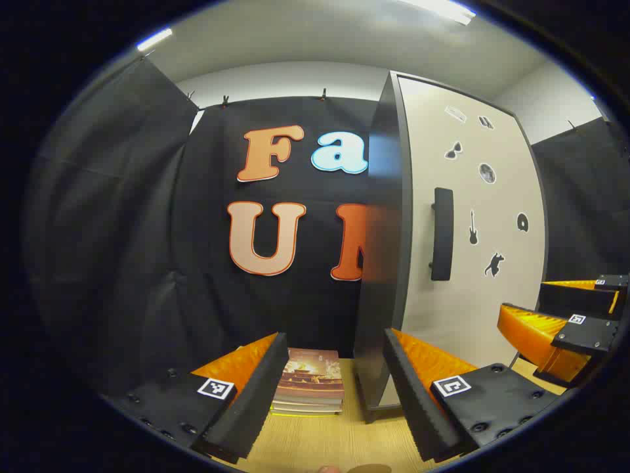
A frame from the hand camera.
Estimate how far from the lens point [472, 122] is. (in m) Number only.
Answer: 0.275
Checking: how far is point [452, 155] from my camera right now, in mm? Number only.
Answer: 277
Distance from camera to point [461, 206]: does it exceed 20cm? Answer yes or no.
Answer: Yes
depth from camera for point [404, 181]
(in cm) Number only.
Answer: 29.0
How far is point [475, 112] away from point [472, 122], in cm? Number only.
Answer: 5.0
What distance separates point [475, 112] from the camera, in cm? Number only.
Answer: 27.5
